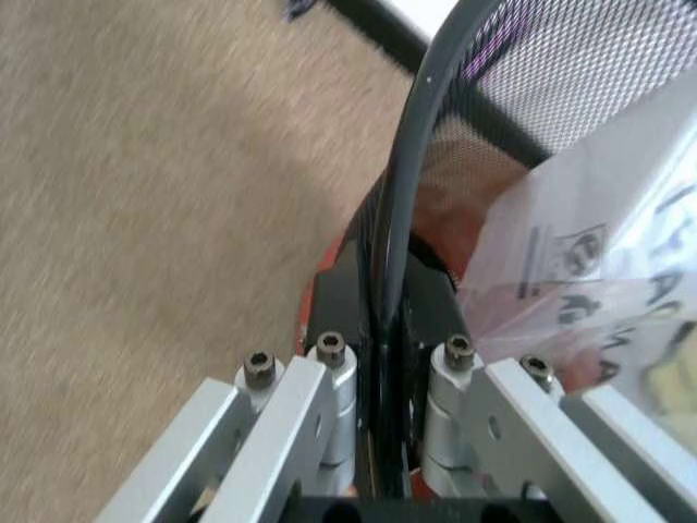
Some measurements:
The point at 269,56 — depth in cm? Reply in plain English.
Maybe 42 centimetres.
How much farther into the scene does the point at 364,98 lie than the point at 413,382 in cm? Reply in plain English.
That's about 37 centimetres.
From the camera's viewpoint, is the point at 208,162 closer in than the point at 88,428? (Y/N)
N
